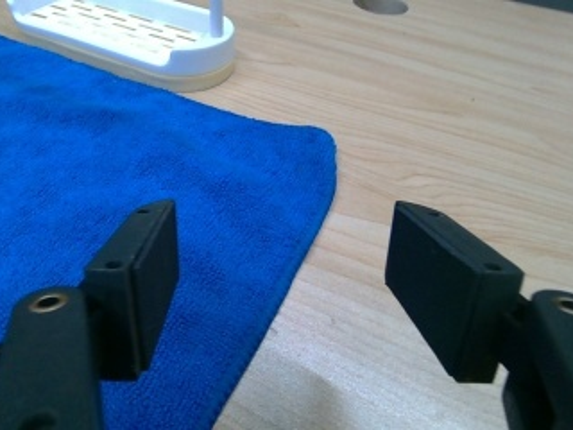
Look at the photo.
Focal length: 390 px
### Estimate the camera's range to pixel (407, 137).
22.5 cm

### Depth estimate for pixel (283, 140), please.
20.1 cm

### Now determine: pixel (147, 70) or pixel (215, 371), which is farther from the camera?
pixel (147, 70)

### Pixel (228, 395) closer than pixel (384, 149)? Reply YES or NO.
YES

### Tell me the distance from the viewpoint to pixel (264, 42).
28.6 cm

